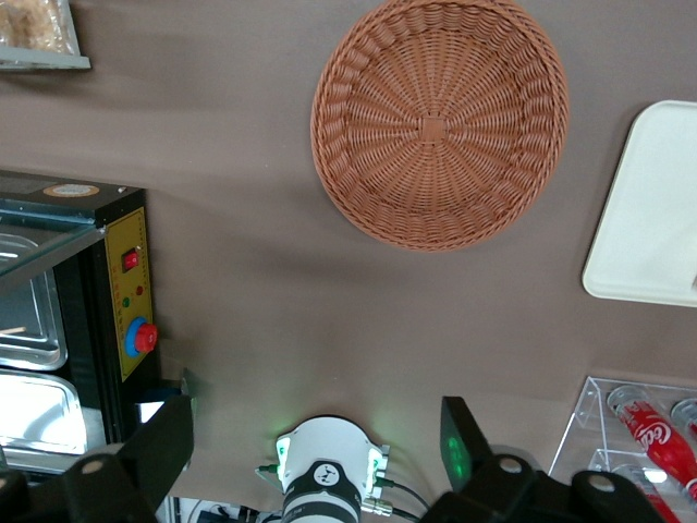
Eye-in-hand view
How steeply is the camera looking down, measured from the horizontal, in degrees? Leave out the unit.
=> 67
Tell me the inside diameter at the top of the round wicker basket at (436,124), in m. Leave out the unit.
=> 0.275
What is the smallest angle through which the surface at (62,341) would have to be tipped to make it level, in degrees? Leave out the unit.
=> 29
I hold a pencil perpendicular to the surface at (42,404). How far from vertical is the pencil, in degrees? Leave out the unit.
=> 2
